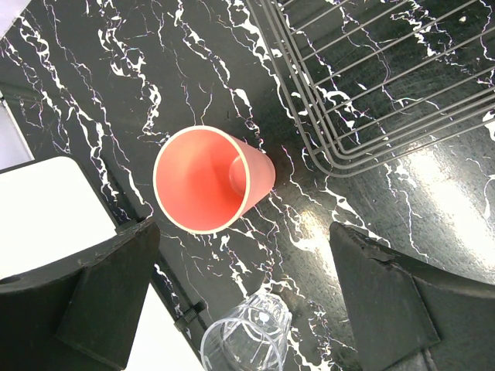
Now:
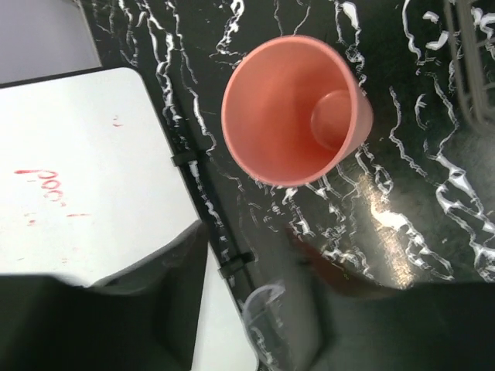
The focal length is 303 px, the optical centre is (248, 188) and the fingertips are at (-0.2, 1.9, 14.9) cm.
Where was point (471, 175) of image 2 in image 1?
[350, 199]
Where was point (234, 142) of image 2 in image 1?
[166, 205]
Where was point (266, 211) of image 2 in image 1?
[208, 260]
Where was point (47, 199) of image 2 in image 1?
out of view
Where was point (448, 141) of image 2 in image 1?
[330, 177]
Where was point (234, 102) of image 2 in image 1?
[162, 174]
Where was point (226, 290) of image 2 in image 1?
[185, 341]
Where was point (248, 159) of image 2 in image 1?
[180, 217]
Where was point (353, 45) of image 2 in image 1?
[249, 117]
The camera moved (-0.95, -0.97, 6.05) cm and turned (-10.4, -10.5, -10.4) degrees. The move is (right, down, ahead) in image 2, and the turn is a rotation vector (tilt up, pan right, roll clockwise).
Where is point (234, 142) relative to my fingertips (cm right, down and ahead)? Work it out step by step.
Same point in image 1: (166, 205)
Lens distortion: small
Without the rotation = (166, 205) rotated by (10.4, 10.5, 10.4) degrees = (226, 140)
Disparity in x = 226 - 234 = -8 px, too small to triangulate
Depth ~ 20.4 cm
Right of the camera = (x - centre x) * depth / focal length = (234 - 248) * 20.4 / 303 = -0.9 cm
Down from the camera = (y - centre y) * depth / focal length = (142 - 188) * 20.4 / 303 = -3.1 cm
Offset = (right, down, depth) - fingertips = (-0.9, -3.1, 20.4) - (-0.2, 1.9, 14.9) = (-0.7, -5.0, 5.5) cm
Between the fingers? no
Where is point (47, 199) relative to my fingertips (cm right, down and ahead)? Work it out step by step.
Same point in image 1: out of view, so can't triangulate
Depth ~ 31.5 cm
Right of the camera ~ -21.2 cm
Down from the camera ~ 1.1 cm
Offset = (right, down, depth) - fingertips = (-21.2, 1.1, 31.5) - (-0.2, 1.9, 14.9) = (-21.0, -0.8, 16.6) cm
Between the fingers? no
